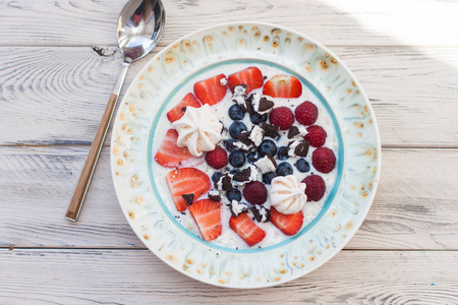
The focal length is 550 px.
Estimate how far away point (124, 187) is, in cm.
46.4
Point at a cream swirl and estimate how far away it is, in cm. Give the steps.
Location: (198, 130)
Edge pixels: (193, 155), (204, 105)
Size in the image = sqrt((204 - 193)^2 + (155 - 105)^2) = 51 px
Physical size ≈ 4.3 cm
Depth = focal length * physical size / size in the image = 550 * 4.3 / 51 = 46.4 cm
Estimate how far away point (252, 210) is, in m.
0.46
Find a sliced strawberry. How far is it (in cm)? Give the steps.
Location: (173, 153)
Edge pixels: (162, 142), (190, 164)
Size in the image = sqrt((190 - 162)^2 + (164 - 142)^2) = 36 px
Physical size ≈ 3.1 cm
Depth = focal length * physical size / size in the image = 550 * 3.1 / 36 = 47.4 cm
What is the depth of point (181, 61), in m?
0.48
